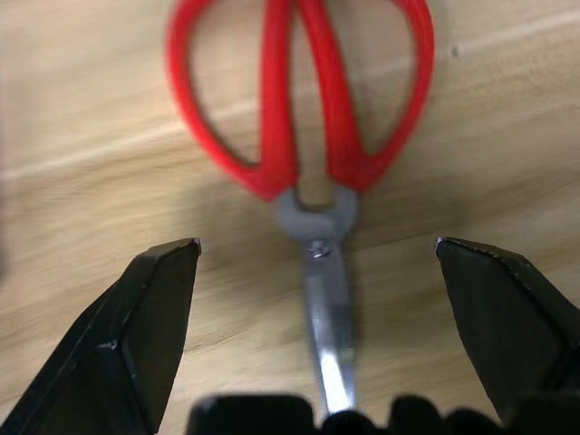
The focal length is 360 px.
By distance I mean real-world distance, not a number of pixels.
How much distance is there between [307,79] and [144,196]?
69mm

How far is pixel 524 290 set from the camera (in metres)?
0.069

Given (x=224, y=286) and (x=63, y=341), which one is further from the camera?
(x=224, y=286)

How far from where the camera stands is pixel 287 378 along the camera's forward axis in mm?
110

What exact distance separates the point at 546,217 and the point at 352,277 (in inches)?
2.55

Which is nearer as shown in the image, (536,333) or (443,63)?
(536,333)

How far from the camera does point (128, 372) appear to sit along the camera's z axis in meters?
0.062

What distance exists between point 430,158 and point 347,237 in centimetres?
3.7

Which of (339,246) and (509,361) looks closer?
(509,361)

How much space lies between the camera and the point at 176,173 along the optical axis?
0.399ft

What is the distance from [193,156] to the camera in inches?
4.82

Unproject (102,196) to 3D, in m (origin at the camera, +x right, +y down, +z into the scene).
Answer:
(-0.064, -0.008, 0.122)

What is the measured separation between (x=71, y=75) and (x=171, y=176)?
0.179 ft

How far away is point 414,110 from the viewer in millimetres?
116

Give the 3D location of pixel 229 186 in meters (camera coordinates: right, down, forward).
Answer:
(-0.020, -0.011, 0.120)

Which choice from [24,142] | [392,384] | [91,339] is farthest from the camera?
[24,142]

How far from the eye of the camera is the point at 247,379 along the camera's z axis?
112 millimetres

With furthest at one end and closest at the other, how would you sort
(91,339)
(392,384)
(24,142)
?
1. (24,142)
2. (392,384)
3. (91,339)

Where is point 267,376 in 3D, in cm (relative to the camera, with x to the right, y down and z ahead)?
(-0.7, 4.9, 11.1)

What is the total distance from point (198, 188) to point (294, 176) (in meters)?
0.033

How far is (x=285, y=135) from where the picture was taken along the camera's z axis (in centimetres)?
11.8

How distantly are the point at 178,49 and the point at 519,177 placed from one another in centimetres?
12.2

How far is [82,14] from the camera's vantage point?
130 mm
